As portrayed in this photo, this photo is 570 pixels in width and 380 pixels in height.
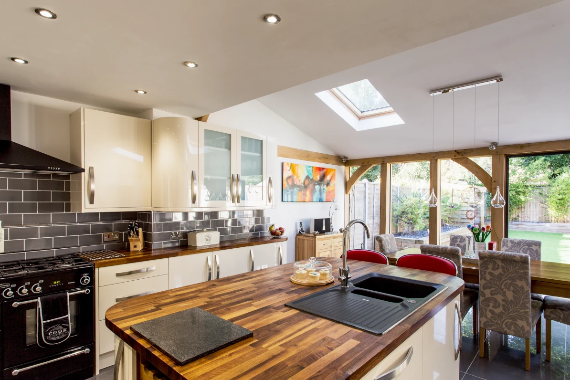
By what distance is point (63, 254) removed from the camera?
2.74 metres

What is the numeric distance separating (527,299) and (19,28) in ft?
13.0

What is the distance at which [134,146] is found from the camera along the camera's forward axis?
299 centimetres

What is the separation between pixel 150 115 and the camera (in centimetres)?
317

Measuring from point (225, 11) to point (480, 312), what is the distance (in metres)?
3.13

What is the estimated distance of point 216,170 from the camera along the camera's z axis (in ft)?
11.1

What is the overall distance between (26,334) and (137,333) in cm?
165

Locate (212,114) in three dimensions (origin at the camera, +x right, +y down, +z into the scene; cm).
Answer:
(-96, -99, 400)

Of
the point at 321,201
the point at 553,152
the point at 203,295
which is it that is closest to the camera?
the point at 203,295

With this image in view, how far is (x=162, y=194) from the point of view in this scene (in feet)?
9.92

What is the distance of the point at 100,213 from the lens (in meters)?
2.99

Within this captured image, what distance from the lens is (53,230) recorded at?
2698mm

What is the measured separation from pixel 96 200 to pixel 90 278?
2.27 ft

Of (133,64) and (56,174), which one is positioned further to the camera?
(56,174)

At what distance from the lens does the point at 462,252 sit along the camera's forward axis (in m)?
3.83

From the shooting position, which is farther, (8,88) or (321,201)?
(321,201)

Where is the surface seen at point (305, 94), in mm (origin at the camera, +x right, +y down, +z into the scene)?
(298, -1369, 4368)

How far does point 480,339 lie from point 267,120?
3.85 m

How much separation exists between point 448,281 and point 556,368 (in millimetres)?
1613

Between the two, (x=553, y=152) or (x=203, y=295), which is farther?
(x=553, y=152)

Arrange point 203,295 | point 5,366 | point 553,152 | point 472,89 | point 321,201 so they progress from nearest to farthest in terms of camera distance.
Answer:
point 203,295, point 5,366, point 472,89, point 553,152, point 321,201

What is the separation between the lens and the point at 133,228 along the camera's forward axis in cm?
317

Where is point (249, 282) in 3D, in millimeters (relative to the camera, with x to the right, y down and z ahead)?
(-214, 565, 1851)
